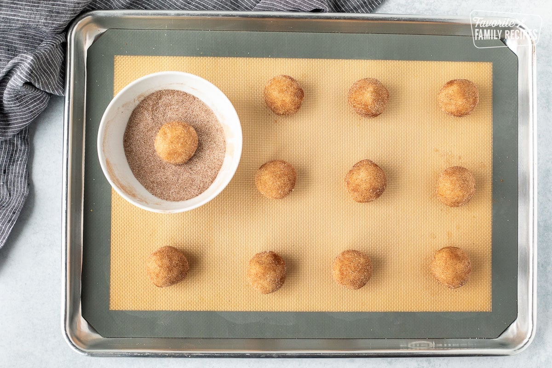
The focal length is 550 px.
### What would the silicone baking mat at (x=313, y=191) measure tip to tip?
~424 mm

### Teleop here, how wide is the white ceramic bowl at (x=118, y=127) so I can set the jaws?
~132 mm

### How far is the bowl rim at (x=232, y=161) located from the metal baking tray rim at (x=296, y=348)?
~194 mm

